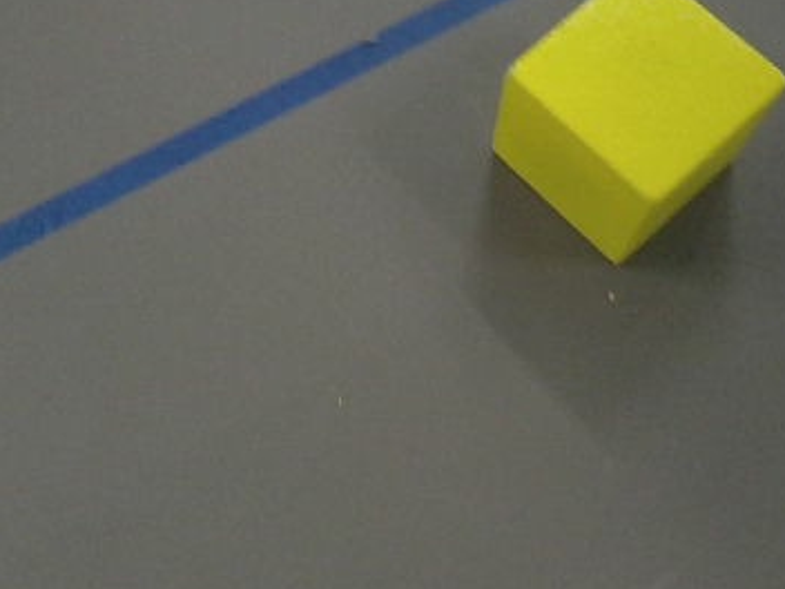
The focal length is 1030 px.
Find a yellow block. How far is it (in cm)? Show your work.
Location: (638, 97)
Edges: (545, 196), (712, 16)
Size in pixels = √((712 − 545)² + (196 − 16)²) = 246 px
Actual size ≈ 6.4 cm
Distance from the camera = focal length × actual size / size in pixels = 1030 × 6.4 / 246 = 26.8 cm
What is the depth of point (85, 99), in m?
0.305
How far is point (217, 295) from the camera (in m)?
0.289
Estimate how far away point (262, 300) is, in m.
0.289
